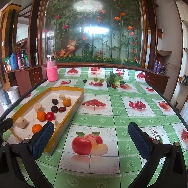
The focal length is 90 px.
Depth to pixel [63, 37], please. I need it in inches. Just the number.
46.2
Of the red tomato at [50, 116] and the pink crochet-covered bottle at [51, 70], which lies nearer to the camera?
red tomato
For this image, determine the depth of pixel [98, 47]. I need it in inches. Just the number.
50.9
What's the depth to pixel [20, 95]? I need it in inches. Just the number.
54.9
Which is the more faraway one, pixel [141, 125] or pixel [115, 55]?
pixel [115, 55]
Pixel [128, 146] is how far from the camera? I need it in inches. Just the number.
7.5
